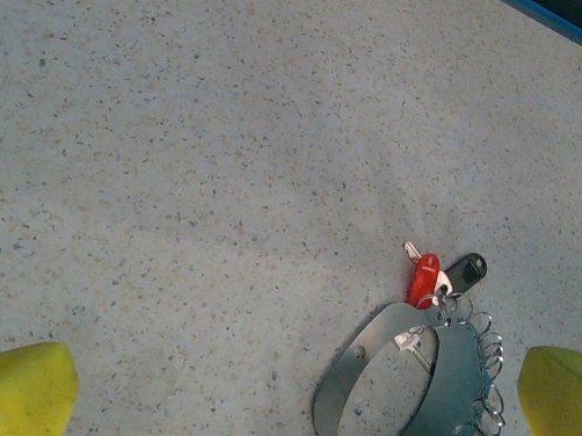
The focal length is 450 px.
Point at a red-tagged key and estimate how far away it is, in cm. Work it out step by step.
Position in the image: (427, 269)
Opposite edges: (417, 306), (432, 254)
Span in pixels = √((432 − 417)² + (306 − 254)²) = 54 px
Real span ≈ 4.2 cm
Distance = focal length × real span ÷ span in pixels = 450 × 4.2 ÷ 54 = 35.0 cm
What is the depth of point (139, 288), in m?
0.256
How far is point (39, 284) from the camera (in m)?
0.235
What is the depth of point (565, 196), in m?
0.448
